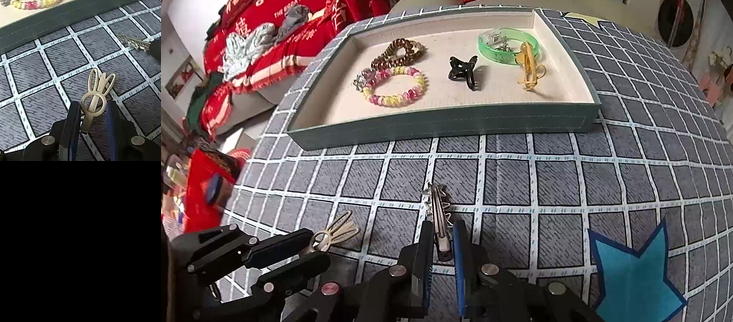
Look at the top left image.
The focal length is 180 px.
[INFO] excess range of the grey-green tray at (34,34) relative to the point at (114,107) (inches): 2.5
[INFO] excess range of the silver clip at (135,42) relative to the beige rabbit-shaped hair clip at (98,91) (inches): 2.0
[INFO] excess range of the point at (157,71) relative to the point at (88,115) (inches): 1.7
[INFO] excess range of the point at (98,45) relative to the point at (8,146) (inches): 2.2
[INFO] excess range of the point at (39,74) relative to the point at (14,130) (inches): 1.0
